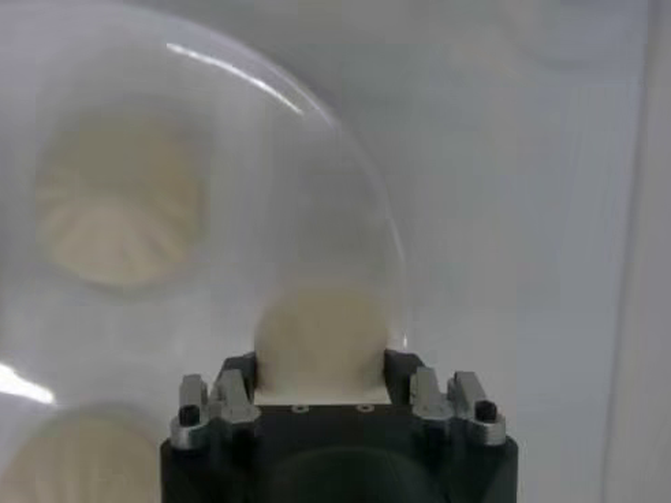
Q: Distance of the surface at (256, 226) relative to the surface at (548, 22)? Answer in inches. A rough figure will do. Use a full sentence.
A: distance from the surface at (548, 22) to the surface at (256, 226) is roughly 10in
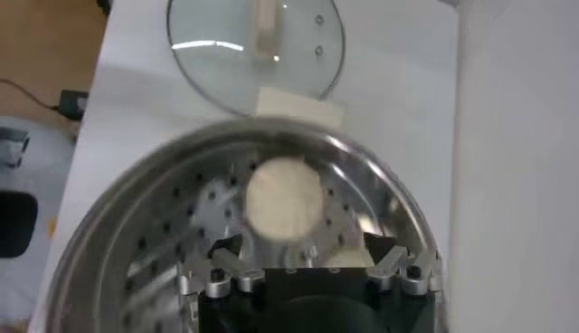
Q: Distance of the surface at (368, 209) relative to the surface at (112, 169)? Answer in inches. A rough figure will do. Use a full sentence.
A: distance from the surface at (112, 169) to the surface at (368, 209) is roughly 14in
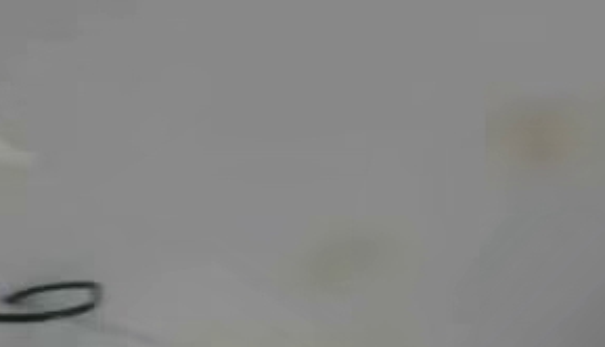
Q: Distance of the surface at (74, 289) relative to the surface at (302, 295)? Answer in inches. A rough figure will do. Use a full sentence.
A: distance from the surface at (302, 295) to the surface at (74, 289) is roughly 9in
